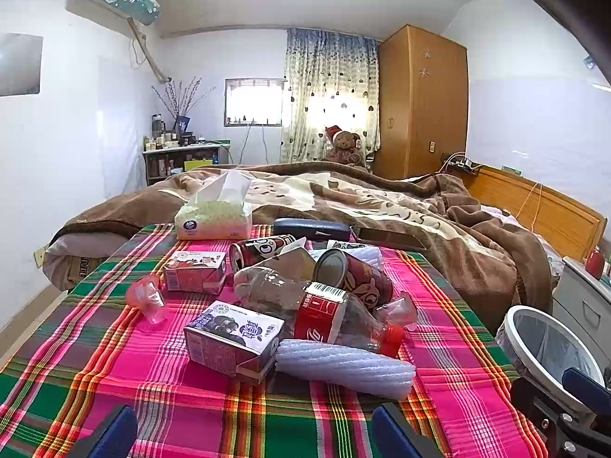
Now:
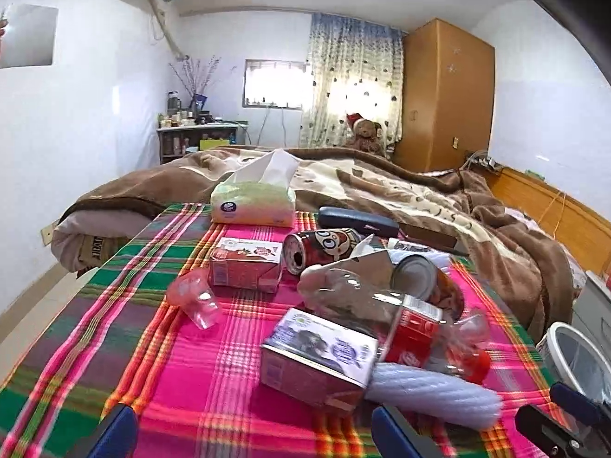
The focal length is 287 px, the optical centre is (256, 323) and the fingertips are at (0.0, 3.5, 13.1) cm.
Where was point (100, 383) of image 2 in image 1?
[72, 365]
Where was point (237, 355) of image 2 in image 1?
[177, 341]
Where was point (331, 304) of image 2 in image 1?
[261, 299]
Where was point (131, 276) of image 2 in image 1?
[104, 287]
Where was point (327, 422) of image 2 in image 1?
[240, 388]
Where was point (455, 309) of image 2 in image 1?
[378, 294]
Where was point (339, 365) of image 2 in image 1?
[242, 339]
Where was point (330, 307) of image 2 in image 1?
[261, 302]
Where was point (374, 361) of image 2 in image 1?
[282, 338]
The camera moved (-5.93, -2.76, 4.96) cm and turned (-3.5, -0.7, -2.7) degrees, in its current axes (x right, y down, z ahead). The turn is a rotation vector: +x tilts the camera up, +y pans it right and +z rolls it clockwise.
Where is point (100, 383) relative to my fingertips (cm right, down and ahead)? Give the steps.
Match in image 1: (72, 365)
Lens distortion: significant, but it mostly cancels in the depth
With the camera's turn undone = (72, 365) rotated by (3.5, 0.7, 2.7) degrees = (77, 338)
Disparity in y = 338 - 383 = -45 px
Pixels from centre = 338 - 323 = 15 px
Depth = (focal length * move down - pixels from centre * move ahead) / disparity = (287 * (-2.76) - 15 * 4.96) / (-45) = (-792.12 - 74.4) / (-45) = -866.52 / (-45) = 19.3 cm
Right of the camera ~ -12.0 cm
Down from the camera ~ 4.6 cm
Offset = (right, down, depth) - fingertips = (-12.0, 4.6, 19.3) - (0.0, 3.5, 13.1) = (-12.0, 1.1, 6.2) cm
Between the fingers? no
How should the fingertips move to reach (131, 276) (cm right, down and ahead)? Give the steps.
Match in image 1: (104, 287)
Lens distortion: too large to triangulate
Estimated depth ~ 30.5 cm
Right of the camera ~ -14.4 cm
Down from the camera ~ -5.4 cm
Offset = (right, down, depth) - fingertips = (-14.4, -5.4, 30.5) - (0.0, 3.5, 13.1) = (-14.4, -8.9, 17.4) cm
Between the fingers? no
